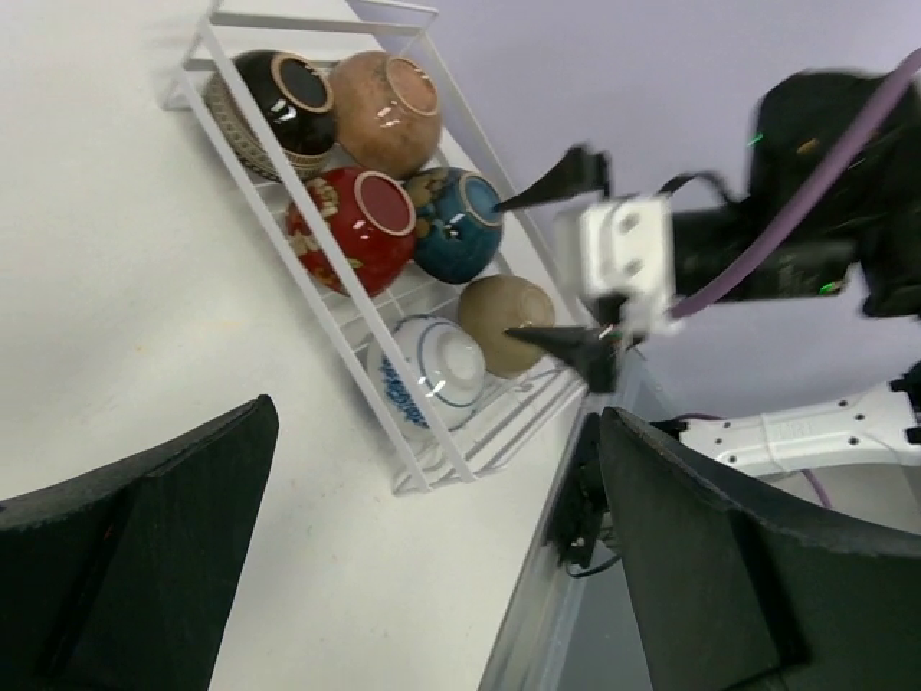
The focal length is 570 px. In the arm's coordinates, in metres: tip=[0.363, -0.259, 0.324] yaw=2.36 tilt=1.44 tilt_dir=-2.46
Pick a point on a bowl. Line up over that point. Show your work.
Bowl: at (458, 223)
Going straight down, the gripper lands at: (135, 556)
Gap right in the picture ≈ 0.172 m
Gap up in the picture ≈ 0.307 m
Picture right, in the arm's axes = (cos(yaw), sin(yaw)) = (cos(2.36), sin(2.36)) = (-0.710, 0.704)
Picture up, in the arm's axes = (-sin(yaw), cos(yaw)) = (-0.704, -0.710)
Move = gap right · picture right + gap up · picture up = 0.172 · (-0.710, 0.704) + 0.307 · (-0.704, -0.710) = (-0.338, -0.097) m
Goal = tip + move = (0.363, -0.259) + (-0.338, -0.097) = (0.025, -0.356) m
Length of the move = √((-0.338)² + (-0.097)²) = 0.352 m
Lined up already (within 0.02 m)? 0.352 ≥ 0.02, so no
